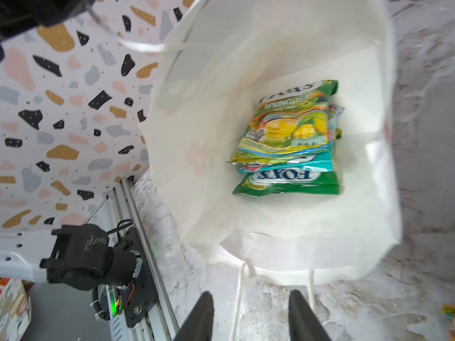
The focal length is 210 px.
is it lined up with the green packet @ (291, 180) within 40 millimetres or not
no
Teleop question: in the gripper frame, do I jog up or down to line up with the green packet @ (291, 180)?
down
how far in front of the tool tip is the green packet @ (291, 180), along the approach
~180 millimetres
